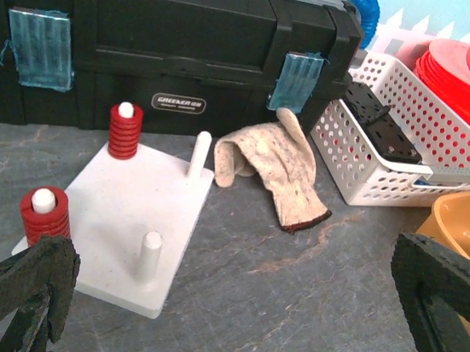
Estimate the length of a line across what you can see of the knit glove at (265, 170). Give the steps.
Real span ≈ 12.1 cm
Edge pixels: (245, 128), (294, 231)
Apparent span = √((294 − 245)² + (231 − 128)²) = 114 px
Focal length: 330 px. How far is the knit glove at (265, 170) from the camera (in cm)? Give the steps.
Distance = focal length × real span ÷ apparent span = 330 × 12.1 ÷ 114 = 35.0 cm
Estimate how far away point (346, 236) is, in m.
0.366
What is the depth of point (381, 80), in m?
0.616
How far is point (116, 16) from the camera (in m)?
0.303
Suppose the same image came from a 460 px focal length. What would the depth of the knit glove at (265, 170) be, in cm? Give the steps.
Distance = focal length × real span ÷ apparent span = 460 × 12.1 ÷ 114 = 48.8 cm
